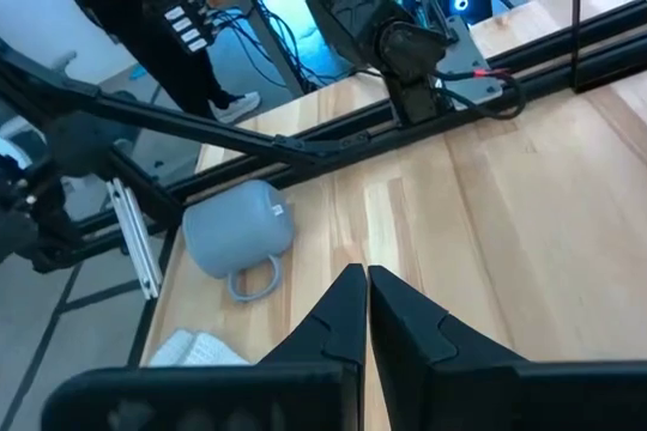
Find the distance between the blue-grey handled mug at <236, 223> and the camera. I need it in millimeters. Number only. 380
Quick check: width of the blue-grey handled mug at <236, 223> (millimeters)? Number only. 103
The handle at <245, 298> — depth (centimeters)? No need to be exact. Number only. 41
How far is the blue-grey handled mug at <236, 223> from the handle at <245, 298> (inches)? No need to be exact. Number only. 3
